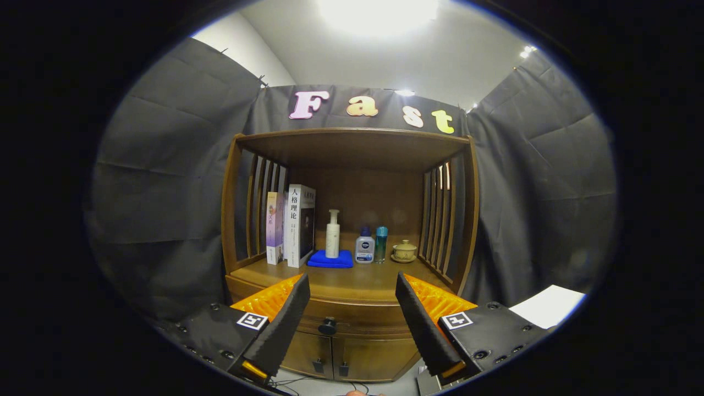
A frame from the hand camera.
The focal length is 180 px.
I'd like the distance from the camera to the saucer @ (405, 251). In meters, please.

approx. 0.554 m

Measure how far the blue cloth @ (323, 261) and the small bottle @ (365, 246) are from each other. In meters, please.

approx. 0.143 m

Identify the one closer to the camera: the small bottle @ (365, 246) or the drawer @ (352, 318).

the drawer

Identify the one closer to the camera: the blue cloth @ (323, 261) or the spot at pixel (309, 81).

the blue cloth @ (323, 261)

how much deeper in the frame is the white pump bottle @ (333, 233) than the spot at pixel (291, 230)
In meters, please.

approx. 0.094 m

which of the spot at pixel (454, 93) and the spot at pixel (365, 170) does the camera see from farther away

the spot at pixel (454, 93)

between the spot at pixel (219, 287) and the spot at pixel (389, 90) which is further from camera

the spot at pixel (389, 90)

